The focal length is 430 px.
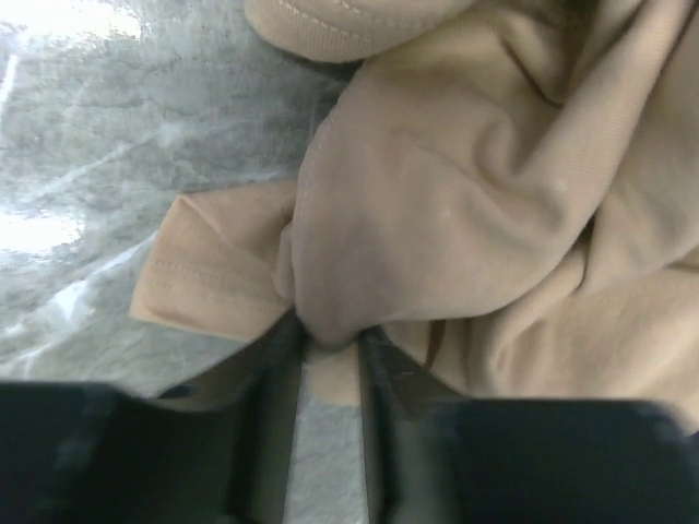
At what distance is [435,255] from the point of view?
0.377 feet

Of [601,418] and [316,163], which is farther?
[316,163]

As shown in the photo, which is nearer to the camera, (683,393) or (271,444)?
(271,444)

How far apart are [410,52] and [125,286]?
119 millimetres

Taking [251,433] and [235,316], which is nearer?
[251,433]

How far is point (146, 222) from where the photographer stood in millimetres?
141

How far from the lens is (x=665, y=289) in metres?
0.13

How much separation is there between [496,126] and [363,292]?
0.198 feet

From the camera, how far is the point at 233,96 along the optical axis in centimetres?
13.6

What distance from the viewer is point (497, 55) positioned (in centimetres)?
12.5

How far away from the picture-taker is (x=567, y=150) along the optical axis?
0.11m

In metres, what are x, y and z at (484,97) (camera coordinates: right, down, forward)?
(0.040, -0.049, 0.124)

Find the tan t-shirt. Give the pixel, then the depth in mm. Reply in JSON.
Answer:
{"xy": [470, 218], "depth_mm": 114}

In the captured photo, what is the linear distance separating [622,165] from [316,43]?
88mm

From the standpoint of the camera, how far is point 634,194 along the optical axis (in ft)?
0.37

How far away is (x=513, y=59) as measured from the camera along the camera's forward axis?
4.94 inches

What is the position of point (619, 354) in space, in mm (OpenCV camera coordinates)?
(85, 28, 132)

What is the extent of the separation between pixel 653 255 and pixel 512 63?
0.223ft
